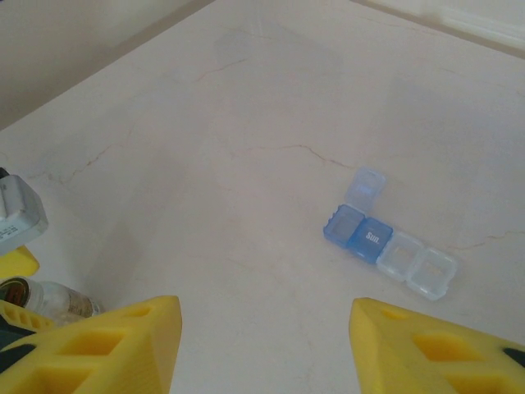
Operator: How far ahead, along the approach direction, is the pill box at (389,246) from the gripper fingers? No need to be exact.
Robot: 0.17 meters
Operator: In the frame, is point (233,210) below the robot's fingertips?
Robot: no
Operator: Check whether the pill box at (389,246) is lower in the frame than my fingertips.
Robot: no
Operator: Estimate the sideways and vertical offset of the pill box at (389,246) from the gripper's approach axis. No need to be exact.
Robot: 0.11 meters right, 0.10 meters down
